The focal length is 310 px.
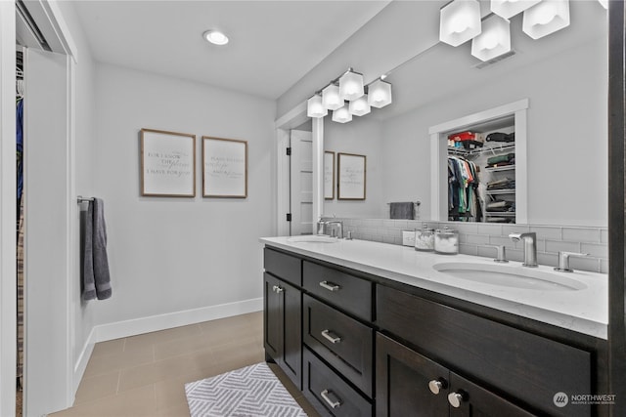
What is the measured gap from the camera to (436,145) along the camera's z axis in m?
1.63

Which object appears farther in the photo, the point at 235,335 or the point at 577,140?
the point at 235,335

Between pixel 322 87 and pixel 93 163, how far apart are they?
1.90 m

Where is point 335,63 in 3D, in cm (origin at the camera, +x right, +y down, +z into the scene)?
(18, -110, 236)

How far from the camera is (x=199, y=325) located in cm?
284

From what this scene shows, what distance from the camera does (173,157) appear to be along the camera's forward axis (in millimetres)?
2775

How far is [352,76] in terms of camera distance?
2084mm

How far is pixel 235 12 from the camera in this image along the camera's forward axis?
1908mm

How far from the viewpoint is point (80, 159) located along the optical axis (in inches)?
76.0

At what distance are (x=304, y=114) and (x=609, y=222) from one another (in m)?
2.54

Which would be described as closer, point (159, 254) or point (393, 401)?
point (393, 401)

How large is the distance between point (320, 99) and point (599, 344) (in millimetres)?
2289

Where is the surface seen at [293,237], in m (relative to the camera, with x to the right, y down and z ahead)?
(-0.15, 0.23, 2.40)

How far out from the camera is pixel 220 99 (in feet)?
9.87

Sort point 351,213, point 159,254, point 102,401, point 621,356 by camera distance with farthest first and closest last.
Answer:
point 159,254, point 351,213, point 102,401, point 621,356

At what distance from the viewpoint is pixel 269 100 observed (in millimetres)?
3289

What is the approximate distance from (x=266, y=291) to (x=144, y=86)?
2.06 metres

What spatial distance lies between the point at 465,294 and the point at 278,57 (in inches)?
89.5

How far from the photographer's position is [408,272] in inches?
39.0

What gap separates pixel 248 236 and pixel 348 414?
7.09 feet

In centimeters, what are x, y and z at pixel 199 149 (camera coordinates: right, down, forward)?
(-106, -55, 290)

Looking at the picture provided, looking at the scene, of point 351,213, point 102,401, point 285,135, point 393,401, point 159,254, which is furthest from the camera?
point 285,135

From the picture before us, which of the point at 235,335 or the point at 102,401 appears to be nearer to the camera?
the point at 102,401
